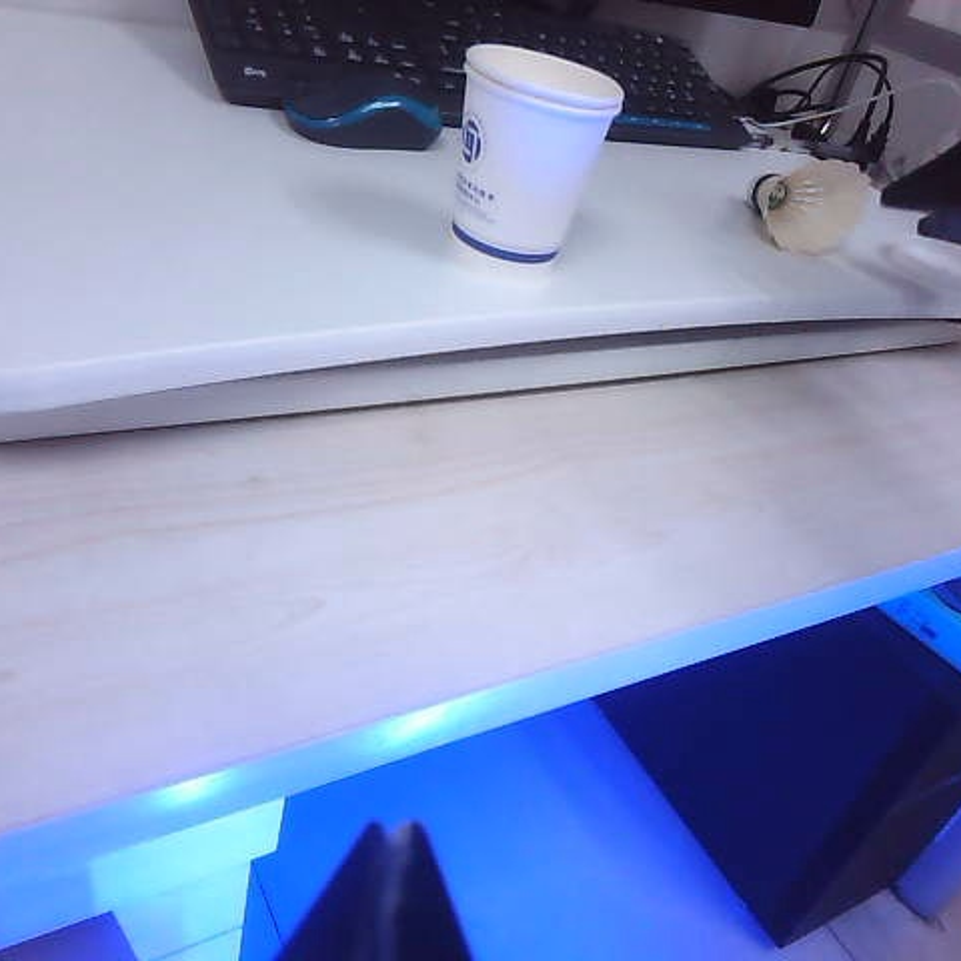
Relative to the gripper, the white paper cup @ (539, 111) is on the right.
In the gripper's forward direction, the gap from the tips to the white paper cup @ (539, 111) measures 13.9 in.
